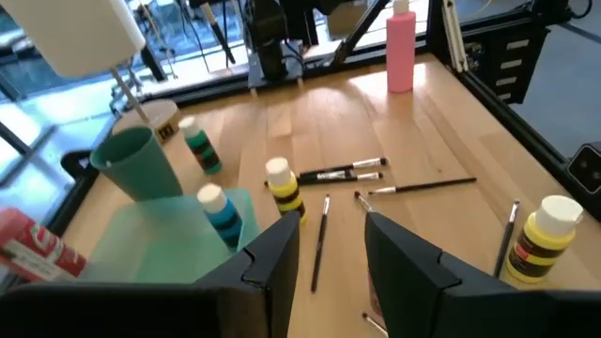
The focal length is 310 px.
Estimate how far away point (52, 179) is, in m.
2.155
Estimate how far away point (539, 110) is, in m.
1.713
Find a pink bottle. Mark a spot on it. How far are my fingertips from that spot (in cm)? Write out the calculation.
Where the fingertips would meet: at (331, 225), depth ≈ 11.0 cm
Pink bottle: at (401, 22), depth ≈ 48.8 cm
Forward = object depth - fingertip depth = 48.8 - 11.0 = 37.8 cm
Right of the fingertips ≈ 14.9 cm
Down from the fingertips ≈ -26.2 cm
Straight-line distance = √(forward² + right² + down²) = √(37.8² + 14.9² + (-26.2)²) = 48.3 cm
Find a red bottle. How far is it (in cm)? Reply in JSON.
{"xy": [36, 254], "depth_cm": 33.5}
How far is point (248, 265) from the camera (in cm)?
6.6
